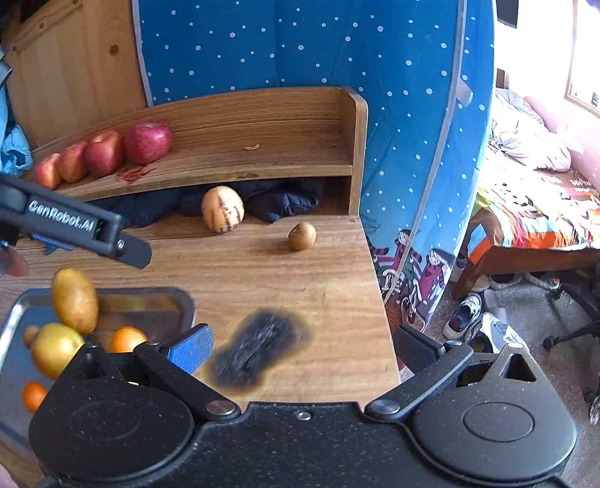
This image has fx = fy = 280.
Keeping the small brown fruit near (300, 238) visible while masking the red rough stain, from which side of the image should a card slide in: right or left?
left
Packing a shelf left to right in the order shown in the photo, does the small brown fruit near (300, 238) go in after or before the red rough stain?
after
